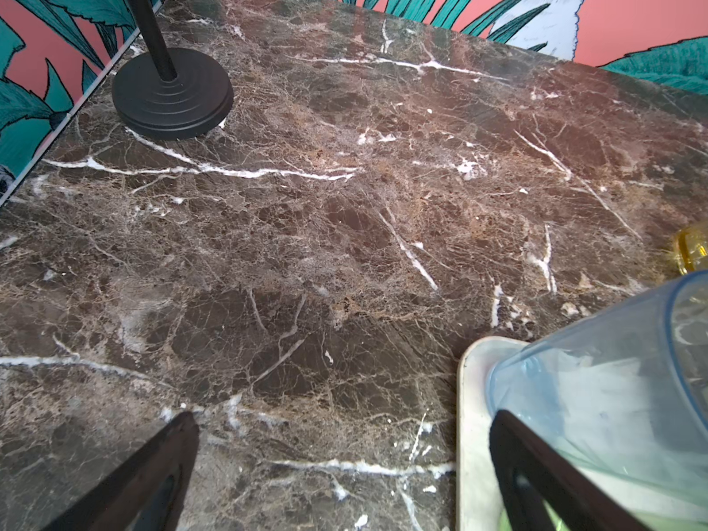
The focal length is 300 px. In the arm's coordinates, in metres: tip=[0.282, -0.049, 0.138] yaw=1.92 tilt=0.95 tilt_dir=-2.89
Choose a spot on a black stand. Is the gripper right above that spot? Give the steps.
Black stand: pixel (174, 98)
Where the gripper would land: (313, 425)
Error right in the image ≈ -0.145 m
Error up in the image ≈ 0.267 m
Image right, in the arm's axes = (cos(yaw), sin(yaw)) = (cos(1.92), sin(1.92)) = (-0.342, 0.940)
Image up, in the arm's axes = (-sin(yaw), cos(yaw)) = (-0.940, -0.342)
Move = error right * image right + error up * image up = -0.145 * (-0.342, 0.940) + 0.267 * (-0.940, -0.342) = (-0.201, -0.228) m
Target = tip + move = (0.282, -0.049) + (-0.201, -0.228) = (0.081, -0.277) m
Length of the move = sqrt((-0.201)^2 + (-0.228)^2) = 0.304 m
Lined up (within 0.02 m)? 0.304 >= 0.02, so no
